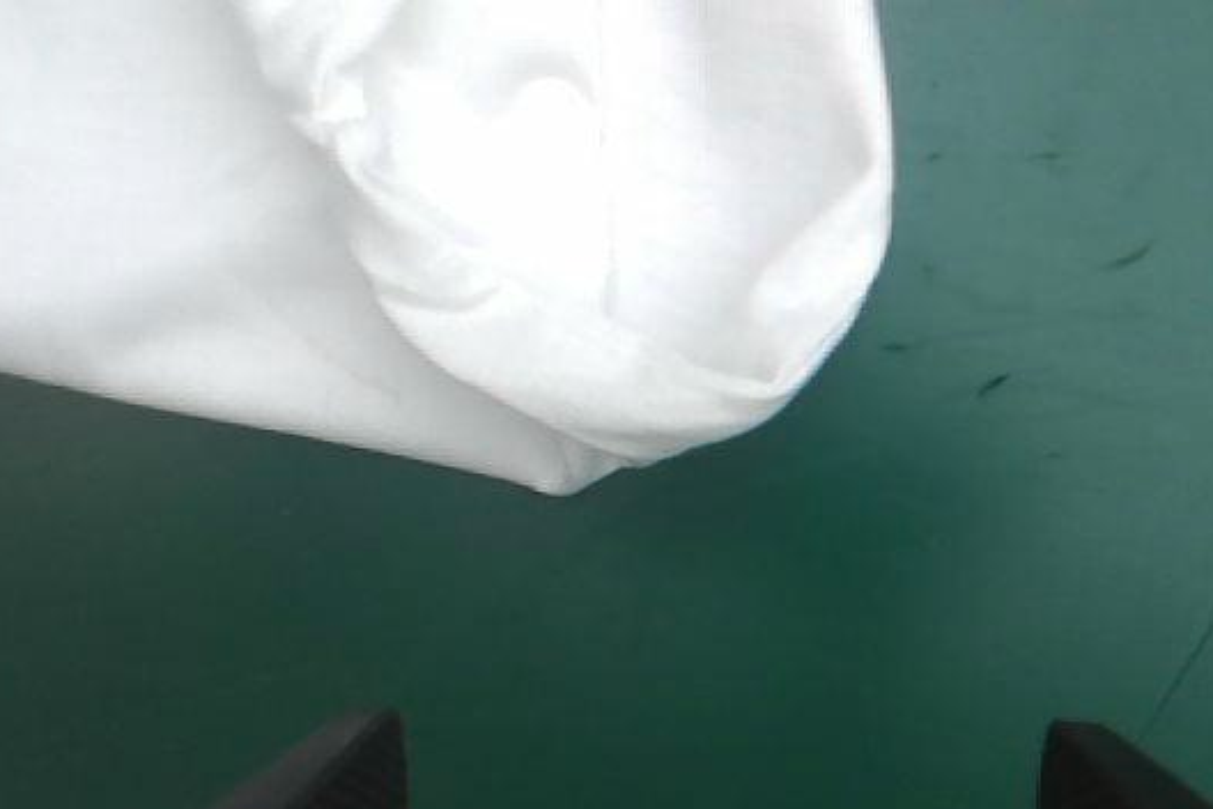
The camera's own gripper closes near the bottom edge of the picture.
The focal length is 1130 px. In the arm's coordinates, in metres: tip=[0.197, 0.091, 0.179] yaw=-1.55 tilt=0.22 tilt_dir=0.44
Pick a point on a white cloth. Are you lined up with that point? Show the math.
White cloth: at (566, 235)
Where the gripper would land: (763, 583)
Gap right in the image ≈ -0.036 m
Gap up in the image ≈ 0.065 m
Image right, in the arm's axes = (cos(yaw), sin(yaw)) = (cos(-1.55), sin(-1.55)) = (0.021, -1.000)
Image up, in the arm's axes = (-sin(yaw), cos(yaw)) = (1.000, 0.021)
Move = gap right * image right + gap up * image up = -0.036 * (0.021, -1.000) + 0.065 * (1.000, 0.021) = (0.064, 0.037) m
New position = tip + move = (0.197, 0.091) + (0.064, 0.037) = (0.261, 0.128) m
Length of the move = sqrt(0.064^2 + 0.037^2) = 0.074 m
Lined up (within 0.02 m)? 0.074 >= 0.02, so no
